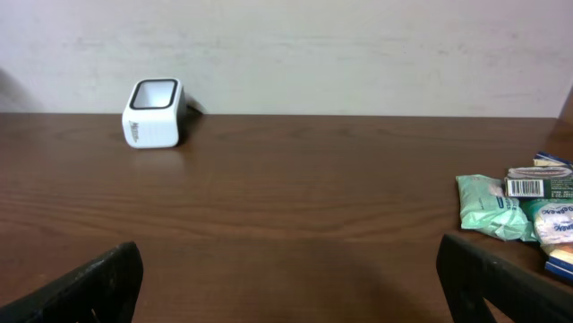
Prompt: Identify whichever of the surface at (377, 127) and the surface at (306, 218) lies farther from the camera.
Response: the surface at (377, 127)

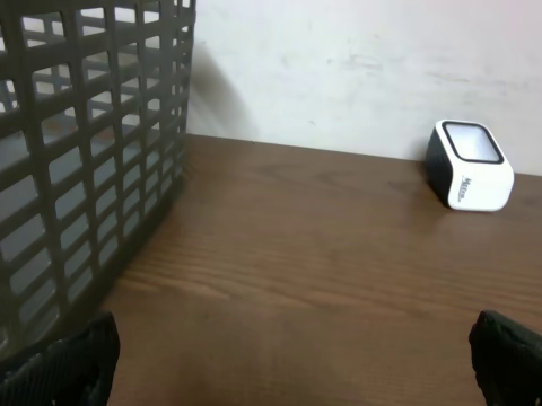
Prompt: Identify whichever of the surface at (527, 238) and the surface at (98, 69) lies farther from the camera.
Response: the surface at (527, 238)

